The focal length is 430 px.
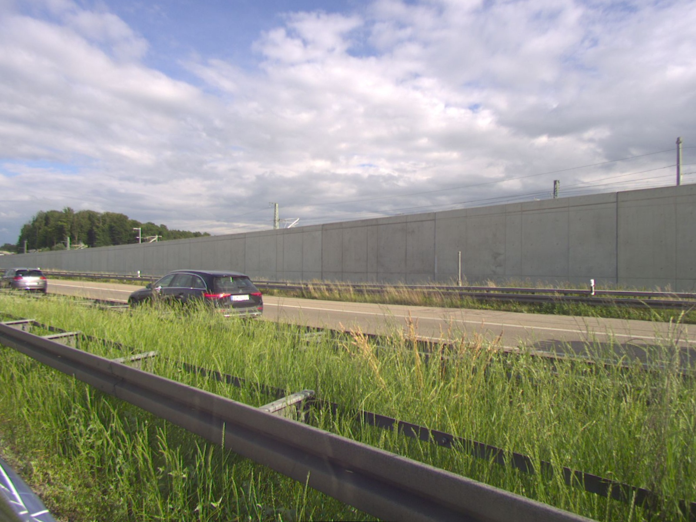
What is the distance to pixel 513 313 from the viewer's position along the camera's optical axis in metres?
16.5

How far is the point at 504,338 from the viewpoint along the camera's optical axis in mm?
9920

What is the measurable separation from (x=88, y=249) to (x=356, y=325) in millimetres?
63327

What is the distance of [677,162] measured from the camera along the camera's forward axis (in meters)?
36.2

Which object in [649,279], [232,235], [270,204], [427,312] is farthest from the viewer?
[270,204]

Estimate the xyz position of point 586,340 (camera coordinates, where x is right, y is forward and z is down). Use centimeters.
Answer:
(527, 958, 171)

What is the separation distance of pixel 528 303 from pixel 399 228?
12.6m

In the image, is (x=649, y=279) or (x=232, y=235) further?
(x=232, y=235)

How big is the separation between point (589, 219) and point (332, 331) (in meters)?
17.0

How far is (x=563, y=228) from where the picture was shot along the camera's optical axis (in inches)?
885

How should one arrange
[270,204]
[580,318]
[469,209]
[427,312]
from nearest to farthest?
1. [580,318]
2. [427,312]
3. [469,209]
4. [270,204]

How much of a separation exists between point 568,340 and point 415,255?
1893cm

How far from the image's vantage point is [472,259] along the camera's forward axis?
25735mm

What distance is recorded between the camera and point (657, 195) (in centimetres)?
1991

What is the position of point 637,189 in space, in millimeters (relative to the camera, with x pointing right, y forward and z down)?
(13606, 20405, -3293)

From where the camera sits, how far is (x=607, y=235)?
69.5 ft

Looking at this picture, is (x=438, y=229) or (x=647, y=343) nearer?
(x=647, y=343)

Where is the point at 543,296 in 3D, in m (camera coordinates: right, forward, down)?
(7.84, 17.39, 1.40)

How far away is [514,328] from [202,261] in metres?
39.0

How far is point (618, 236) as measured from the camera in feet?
68.5

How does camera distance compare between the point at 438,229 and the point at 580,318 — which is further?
the point at 438,229

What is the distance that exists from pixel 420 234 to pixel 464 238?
306cm

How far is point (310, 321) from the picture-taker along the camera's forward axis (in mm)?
8682
